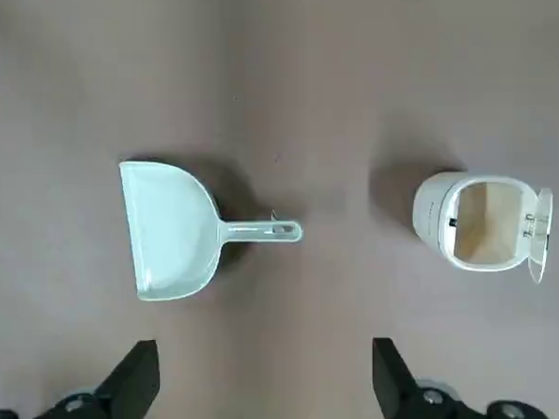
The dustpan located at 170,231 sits six hundred sixteen millimetres from the camera.
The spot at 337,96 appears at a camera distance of five hundred seventy-nine millimetres.
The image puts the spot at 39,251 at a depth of six hundred twenty-seven millimetres.
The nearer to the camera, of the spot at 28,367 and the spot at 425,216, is the spot at 425,216.
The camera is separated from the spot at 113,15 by five hundred sixty-six millimetres.
